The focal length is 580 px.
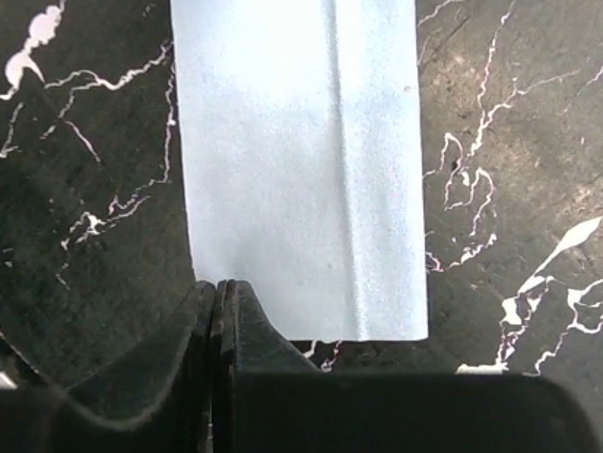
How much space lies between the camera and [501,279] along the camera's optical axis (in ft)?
0.55

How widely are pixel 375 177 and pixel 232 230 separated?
1.79 inches

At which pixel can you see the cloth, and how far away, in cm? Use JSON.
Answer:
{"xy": [298, 104], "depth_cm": 16.8}

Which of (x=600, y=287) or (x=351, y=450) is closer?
(x=351, y=450)

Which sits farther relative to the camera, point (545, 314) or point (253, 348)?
point (545, 314)

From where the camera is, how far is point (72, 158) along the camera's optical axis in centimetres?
17.8

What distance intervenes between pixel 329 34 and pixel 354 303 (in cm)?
7.8

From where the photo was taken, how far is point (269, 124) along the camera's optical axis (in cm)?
16.9

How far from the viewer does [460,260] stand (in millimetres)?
169

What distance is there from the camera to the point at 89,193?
17.9 cm

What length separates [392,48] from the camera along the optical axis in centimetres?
16.1

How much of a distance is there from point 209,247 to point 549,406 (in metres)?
0.15

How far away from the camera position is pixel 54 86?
0.18m

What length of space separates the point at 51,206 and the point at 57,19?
5.9 cm

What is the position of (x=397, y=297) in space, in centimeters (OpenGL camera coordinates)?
(2.8, -2.1, -17.2)

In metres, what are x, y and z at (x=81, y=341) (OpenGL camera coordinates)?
(-0.074, -0.039, -0.187)

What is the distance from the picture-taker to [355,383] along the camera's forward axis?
1.37 inches
